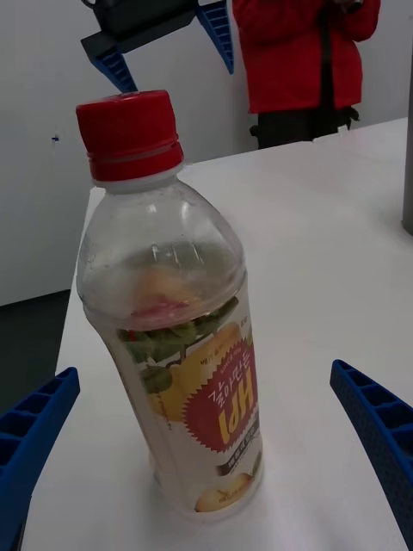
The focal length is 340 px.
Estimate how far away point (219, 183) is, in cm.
70.4
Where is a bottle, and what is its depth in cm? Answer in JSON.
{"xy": [168, 289], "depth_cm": 10.9}
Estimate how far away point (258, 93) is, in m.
1.11
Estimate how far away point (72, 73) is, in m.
1.35
